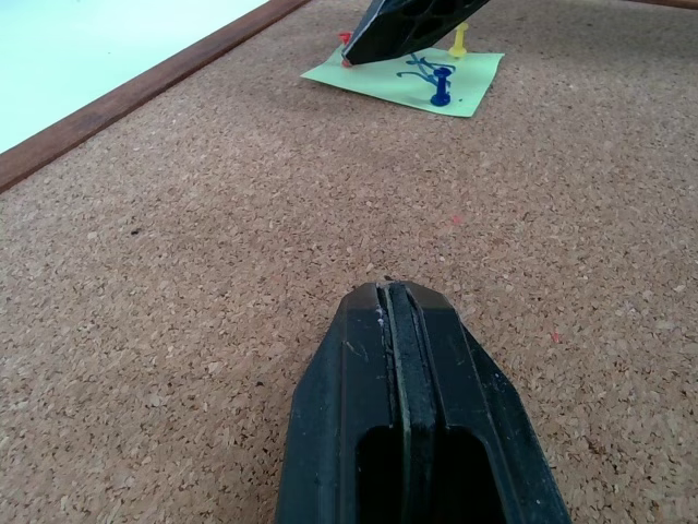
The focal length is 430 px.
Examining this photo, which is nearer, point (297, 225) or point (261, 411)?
point (261, 411)

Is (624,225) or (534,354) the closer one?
(534,354)

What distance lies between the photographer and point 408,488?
62 mm

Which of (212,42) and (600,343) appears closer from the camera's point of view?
(600,343)

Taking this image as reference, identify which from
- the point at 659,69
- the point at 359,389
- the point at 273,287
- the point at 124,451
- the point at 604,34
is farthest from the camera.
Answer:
the point at 604,34

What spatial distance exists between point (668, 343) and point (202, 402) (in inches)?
4.35

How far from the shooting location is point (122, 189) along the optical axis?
147 mm

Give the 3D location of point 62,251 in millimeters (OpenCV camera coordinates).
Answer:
(-87, -4, 130)

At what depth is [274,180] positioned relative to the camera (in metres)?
0.147

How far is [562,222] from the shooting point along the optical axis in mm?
128

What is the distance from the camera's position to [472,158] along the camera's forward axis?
14.9 cm

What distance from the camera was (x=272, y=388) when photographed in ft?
0.325

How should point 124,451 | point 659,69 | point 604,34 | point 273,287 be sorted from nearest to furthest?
1. point 124,451
2. point 273,287
3. point 659,69
4. point 604,34

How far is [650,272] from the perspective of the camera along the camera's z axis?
11.4cm

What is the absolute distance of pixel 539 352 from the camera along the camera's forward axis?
0.331 feet

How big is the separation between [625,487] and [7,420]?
13.3 centimetres

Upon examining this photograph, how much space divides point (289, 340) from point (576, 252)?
0.083 m

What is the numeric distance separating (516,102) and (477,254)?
0.086m

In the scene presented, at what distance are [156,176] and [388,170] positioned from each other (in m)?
0.082

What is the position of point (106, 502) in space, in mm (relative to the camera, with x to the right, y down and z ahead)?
(-49, 48, 85)

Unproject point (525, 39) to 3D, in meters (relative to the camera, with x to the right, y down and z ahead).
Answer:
(0.086, -0.109, 0.206)

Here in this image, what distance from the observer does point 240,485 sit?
86mm

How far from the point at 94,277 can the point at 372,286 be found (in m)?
0.083
